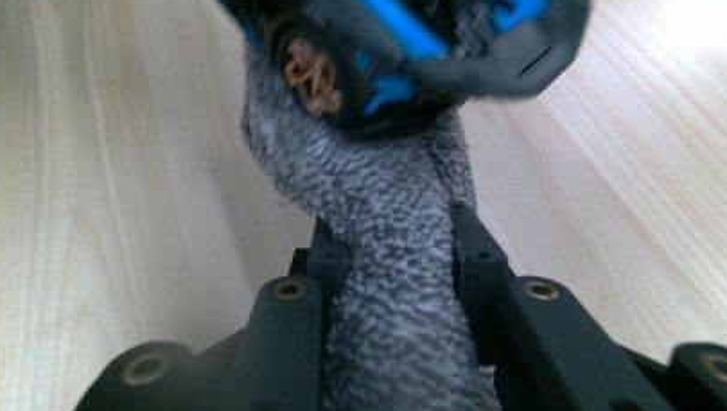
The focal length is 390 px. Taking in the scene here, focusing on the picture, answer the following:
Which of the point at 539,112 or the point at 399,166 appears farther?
the point at 539,112

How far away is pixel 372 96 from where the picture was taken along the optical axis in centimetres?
7.8

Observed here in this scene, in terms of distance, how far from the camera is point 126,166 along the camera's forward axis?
0.169m

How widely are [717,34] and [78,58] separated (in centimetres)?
36.4

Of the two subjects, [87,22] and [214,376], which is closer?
[214,376]

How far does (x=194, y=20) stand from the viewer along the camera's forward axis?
0.218 m

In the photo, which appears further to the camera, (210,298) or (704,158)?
(704,158)

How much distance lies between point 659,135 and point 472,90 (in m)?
0.175

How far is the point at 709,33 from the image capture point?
0.238 m

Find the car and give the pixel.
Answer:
[408, 43]

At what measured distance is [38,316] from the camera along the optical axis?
13.6 centimetres

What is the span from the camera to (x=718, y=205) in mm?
177

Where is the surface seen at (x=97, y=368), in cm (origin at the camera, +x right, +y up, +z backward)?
(-9.0, -5.5, -13.0)

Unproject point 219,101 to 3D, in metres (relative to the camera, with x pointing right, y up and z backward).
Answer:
(-0.070, 0.051, -0.190)

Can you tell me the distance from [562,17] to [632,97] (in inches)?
6.34

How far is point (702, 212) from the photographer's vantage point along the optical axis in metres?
0.175

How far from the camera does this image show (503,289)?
0.246 feet

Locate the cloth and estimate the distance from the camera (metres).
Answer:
(381,196), 0.084 metres

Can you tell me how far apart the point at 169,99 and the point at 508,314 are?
18.4 centimetres
